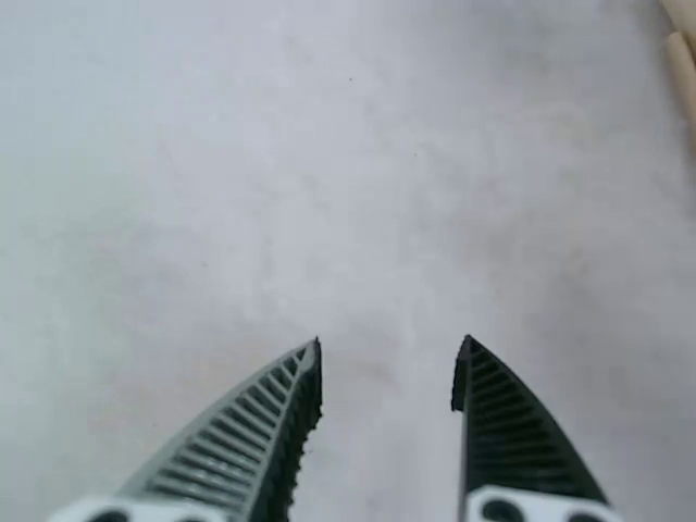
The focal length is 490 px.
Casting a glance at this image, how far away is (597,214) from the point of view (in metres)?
0.153

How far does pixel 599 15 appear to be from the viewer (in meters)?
0.161

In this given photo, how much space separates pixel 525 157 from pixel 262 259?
0.096m

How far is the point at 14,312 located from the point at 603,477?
0.220m

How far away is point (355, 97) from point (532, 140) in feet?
0.206

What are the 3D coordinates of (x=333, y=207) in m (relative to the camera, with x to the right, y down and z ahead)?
(-0.005, -0.019, 0.173)

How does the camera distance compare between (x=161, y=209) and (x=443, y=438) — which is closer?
(x=443, y=438)

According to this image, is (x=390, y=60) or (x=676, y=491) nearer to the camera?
(x=676, y=491)

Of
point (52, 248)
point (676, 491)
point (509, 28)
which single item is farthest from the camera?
point (52, 248)

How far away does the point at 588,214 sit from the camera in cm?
15.3

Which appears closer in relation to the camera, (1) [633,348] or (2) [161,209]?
(1) [633,348]

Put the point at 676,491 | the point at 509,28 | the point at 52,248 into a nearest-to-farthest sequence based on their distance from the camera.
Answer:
the point at 676,491 < the point at 509,28 < the point at 52,248

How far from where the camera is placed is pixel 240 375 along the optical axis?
0.173m

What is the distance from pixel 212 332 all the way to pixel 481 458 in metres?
0.112

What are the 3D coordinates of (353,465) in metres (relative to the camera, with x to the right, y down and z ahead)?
(0.002, 0.066, 0.160)

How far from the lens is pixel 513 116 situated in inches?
6.41

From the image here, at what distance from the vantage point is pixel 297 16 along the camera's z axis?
0.186m

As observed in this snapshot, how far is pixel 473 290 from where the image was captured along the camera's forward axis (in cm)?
15.8

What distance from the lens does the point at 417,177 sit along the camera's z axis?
0.167 meters

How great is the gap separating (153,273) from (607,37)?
0.581 ft

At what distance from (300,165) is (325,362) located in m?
0.071

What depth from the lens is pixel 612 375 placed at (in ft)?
0.480

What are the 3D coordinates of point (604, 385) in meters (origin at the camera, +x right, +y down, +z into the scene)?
(0.076, 0.037, 0.146)
